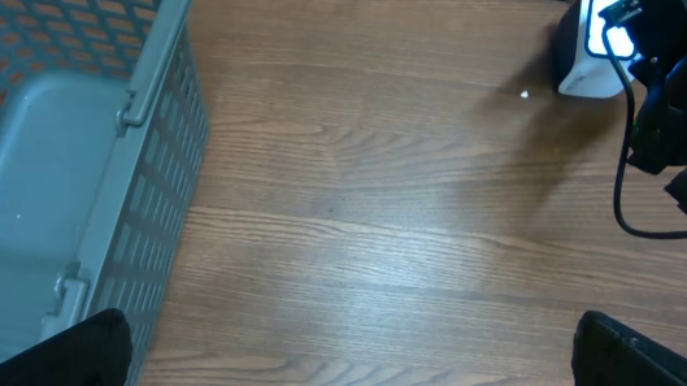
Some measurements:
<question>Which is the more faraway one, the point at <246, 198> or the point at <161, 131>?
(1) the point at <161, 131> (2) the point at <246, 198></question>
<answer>(2) the point at <246, 198></answer>
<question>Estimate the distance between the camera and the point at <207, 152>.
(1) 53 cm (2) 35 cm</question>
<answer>(1) 53 cm</answer>
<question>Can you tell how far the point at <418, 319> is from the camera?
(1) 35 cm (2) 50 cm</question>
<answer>(2) 50 cm</answer>
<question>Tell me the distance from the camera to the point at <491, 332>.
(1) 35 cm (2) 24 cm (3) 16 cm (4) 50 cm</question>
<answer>(4) 50 cm</answer>
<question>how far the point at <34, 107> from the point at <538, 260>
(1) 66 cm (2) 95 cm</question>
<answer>(1) 66 cm</answer>
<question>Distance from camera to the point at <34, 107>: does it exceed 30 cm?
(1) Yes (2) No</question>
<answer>(1) Yes</answer>
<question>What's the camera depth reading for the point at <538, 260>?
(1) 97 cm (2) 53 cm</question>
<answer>(2) 53 cm</answer>
